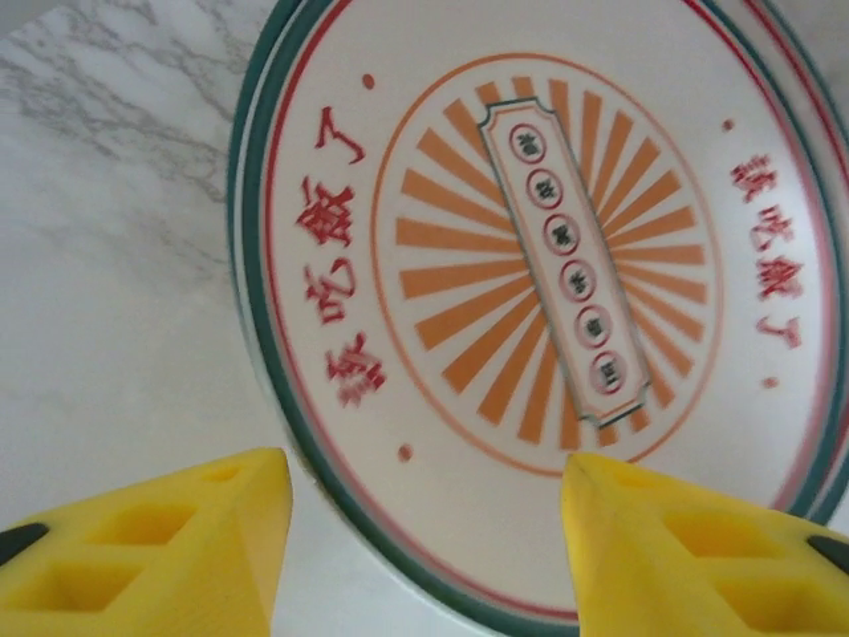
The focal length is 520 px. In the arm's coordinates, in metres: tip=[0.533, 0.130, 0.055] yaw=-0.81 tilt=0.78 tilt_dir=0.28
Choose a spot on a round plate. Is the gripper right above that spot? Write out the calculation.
Round plate: at (532, 238)
Going straight down, the gripper lands at: (393, 466)
Error right in the image ≈ 0.041 m
Error up in the image ≈ 0.058 m
Image right, in the arm's axes = (cos(yaw), sin(yaw)) = (cos(-0.81), sin(-0.81)) = (0.689, -0.724)
Image up, in the arm's axes = (-sin(yaw), cos(yaw)) = (0.724, 0.689)
Move = error right × image right + error up × image up = 0.041 × (0.689, -0.724) + 0.058 × (0.724, 0.689) = (0.070, 0.010) m
Target = tip + move = (0.533, 0.130) + (0.070, 0.010) = (0.603, 0.140) m
Length of the move = √(0.070² + 0.010²) = 0.071 m
Lined up (within 0.02 m)? 0.071 ≥ 0.02, so no
